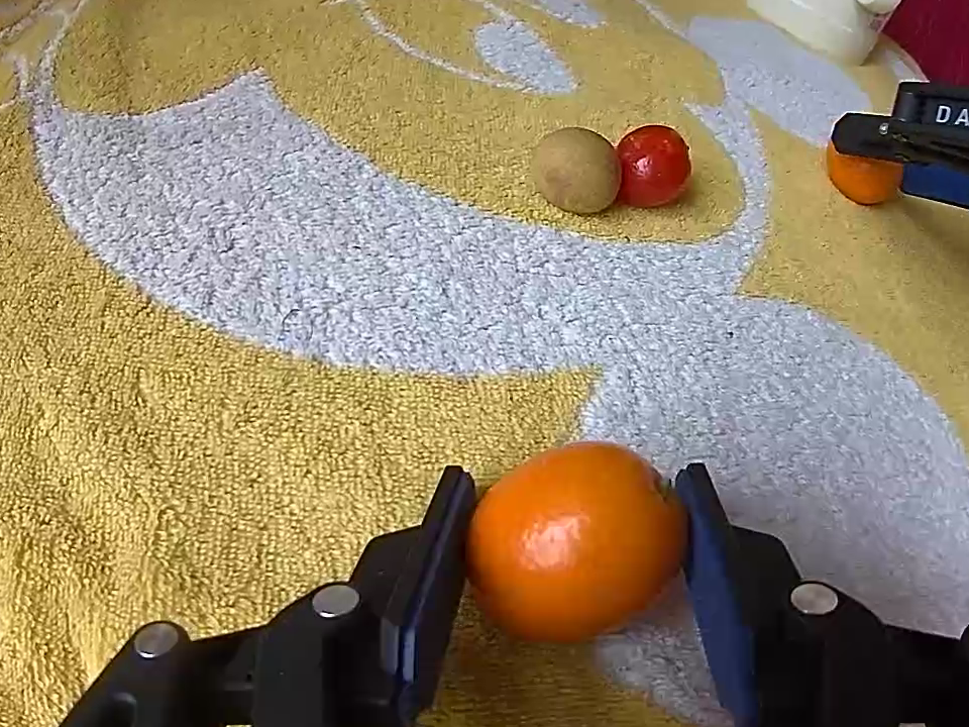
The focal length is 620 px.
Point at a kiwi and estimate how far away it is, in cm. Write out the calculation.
Location: (577, 169)
Edges: (533, 170), (620, 170)
Apparent size = 620 - 533 = 87 px
True size ≈ 2.7 cm
Distance from the camera = focal length × true size / apparent size = 620 × 2.7 / 87 = 19.2 cm
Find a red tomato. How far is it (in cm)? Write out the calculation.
Location: (656, 165)
Edges: (653, 125), (655, 206)
Apparent size = √((655 - 653)² + (206 - 125)²) = 81 px
True size ≈ 2.8 cm
Distance from the camera = focal length × true size / apparent size = 620 × 2.8 / 81 = 21.4 cm
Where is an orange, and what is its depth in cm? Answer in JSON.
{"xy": [577, 538], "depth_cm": 9.3}
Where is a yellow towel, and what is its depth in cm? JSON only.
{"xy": [168, 246], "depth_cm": 14.3}
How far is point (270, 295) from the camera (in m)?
0.15
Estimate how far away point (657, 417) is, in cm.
16.0
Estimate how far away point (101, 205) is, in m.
0.14
